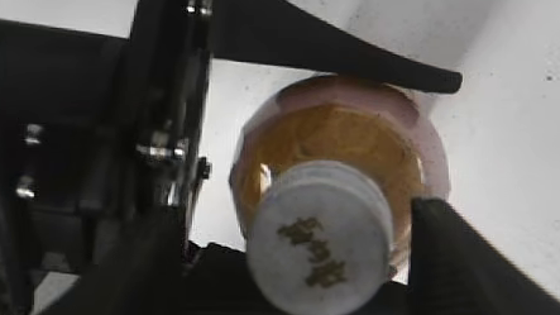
* **distance, fingertips to the cap near 319,238:** 0.5 cm.
